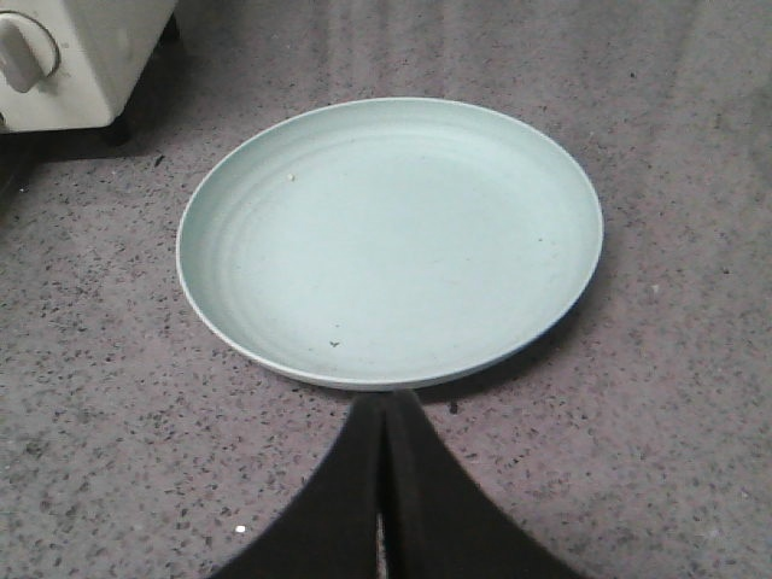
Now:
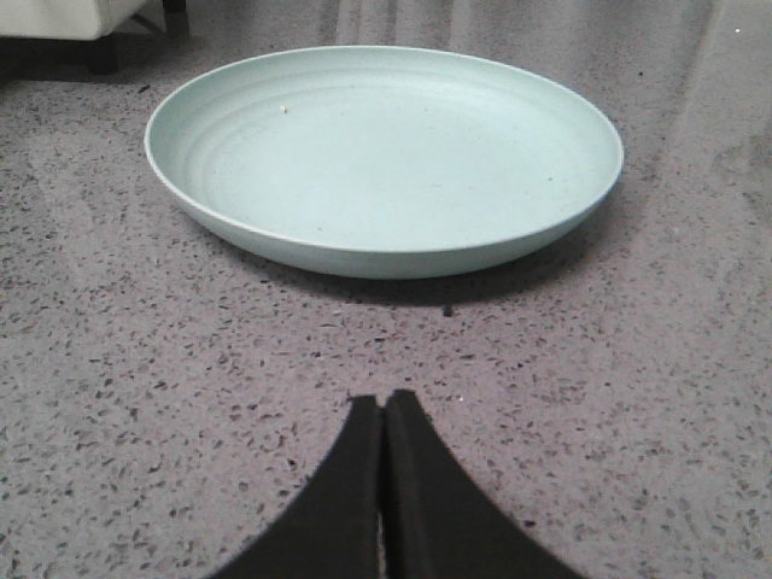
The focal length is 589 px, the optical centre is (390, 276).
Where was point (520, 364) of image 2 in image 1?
[515, 460]
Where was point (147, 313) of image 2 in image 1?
[204, 436]
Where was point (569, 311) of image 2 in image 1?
[557, 397]
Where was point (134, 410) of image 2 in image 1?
[208, 539]
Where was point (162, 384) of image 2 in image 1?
[226, 510]
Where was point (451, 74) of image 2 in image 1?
[443, 120]
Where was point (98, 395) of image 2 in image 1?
[179, 526]
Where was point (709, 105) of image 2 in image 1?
[698, 112]
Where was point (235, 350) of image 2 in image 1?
[280, 469]
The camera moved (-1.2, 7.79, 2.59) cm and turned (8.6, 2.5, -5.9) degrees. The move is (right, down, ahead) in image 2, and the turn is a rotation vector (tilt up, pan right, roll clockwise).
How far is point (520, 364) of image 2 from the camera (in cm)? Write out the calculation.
In image 1: (515, 460)
Lens distortion: small
With the camera's turn undone = (515, 460) rotated by (-8.6, -2.5, 5.9) degrees = (470, 572)
Shift in y = 572 - 364 = 208 px
Pixels from centre = 572 - 276 = 296 px
Depth = (focal length · move down - pixels from centre · move ahead) / shift = (589 · 7.79 - 296 · 2.59) / 208 = (4588.31 - 766.64) / 208 = 3821.67 / 208 = 18.4 cm
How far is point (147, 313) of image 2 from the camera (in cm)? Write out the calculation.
In image 1: (204, 436)
Lens distortion: small
With the camera's turn undone = (204, 436) rotated by (-8.6, -2.5, 5.9) degrees = (143, 516)
Shift in y = 516 - 313 = 203 px
Pixels from centre = 516 - 276 = 240 px
Depth = (focal length · move down - pixels from centre · move ahead) / shift = (589 · 7.79 - 240 · 2.59) / 203 = (4588.31 - 621.6) / 203 = 3966.71 / 203 = 19.5 cm
